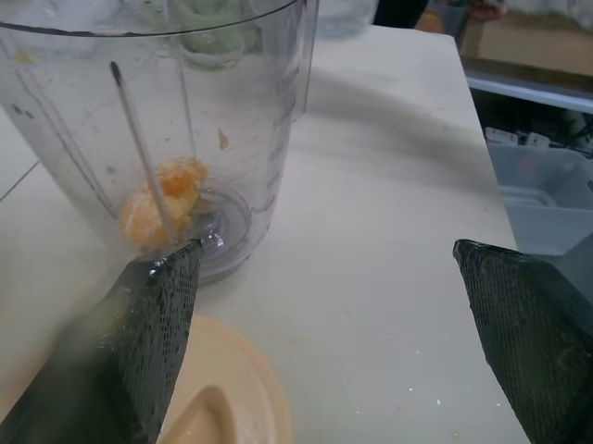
[request] Pick the farther one: the point at [406, 423] or the point at [131, 289].
[reply] The point at [406, 423]
[request] Please estimate how far the point at [327, 89] lies from the point at [406, 423]. [inches]
[reply] 13.3 in
[request] The point at [124, 285] vs the point at [365, 416]: is the first one farther from the camera? Return a boolean.
[reply] False
[request] Can you tell me whether the point at [92, 274] or the point at [327, 89] is closer to the camera?
[reply] The point at [92, 274]
